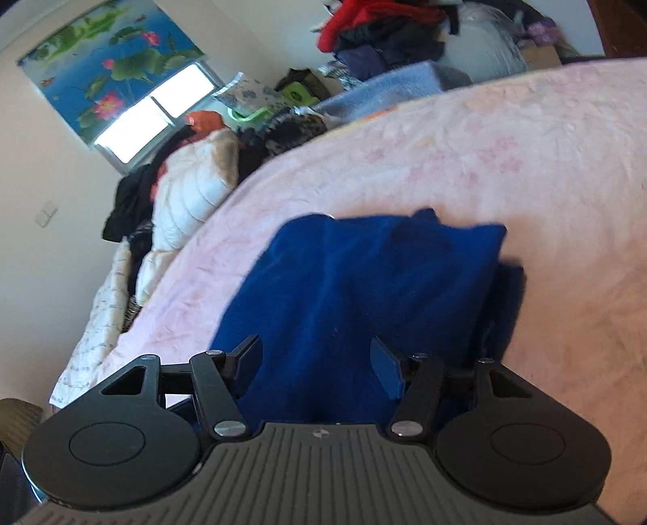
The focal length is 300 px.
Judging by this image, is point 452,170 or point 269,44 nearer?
point 452,170

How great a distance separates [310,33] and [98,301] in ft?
7.670

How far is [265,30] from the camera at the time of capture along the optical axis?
1.966 metres

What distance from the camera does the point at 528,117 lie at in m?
0.235

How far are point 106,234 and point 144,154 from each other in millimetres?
1016

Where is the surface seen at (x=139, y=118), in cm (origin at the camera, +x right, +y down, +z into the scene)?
(-130.7, -109.7, 169.0)

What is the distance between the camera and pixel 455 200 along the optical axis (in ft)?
0.769

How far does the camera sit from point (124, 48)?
4.702 feet

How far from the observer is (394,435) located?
5.6 cm

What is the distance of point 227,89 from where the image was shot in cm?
176.9

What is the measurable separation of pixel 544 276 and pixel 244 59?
2840 millimetres

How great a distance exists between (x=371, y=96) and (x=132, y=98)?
1934 millimetres

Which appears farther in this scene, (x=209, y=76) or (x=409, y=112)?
(x=209, y=76)

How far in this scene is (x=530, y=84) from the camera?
266 mm

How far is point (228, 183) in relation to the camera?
2.033ft

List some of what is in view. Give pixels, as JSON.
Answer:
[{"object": "window", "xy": [146, 113]}]

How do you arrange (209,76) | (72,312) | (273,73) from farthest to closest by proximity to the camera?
1. (273,73)
2. (209,76)
3. (72,312)

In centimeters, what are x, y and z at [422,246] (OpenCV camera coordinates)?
(6.7, -1.6, 18.8)
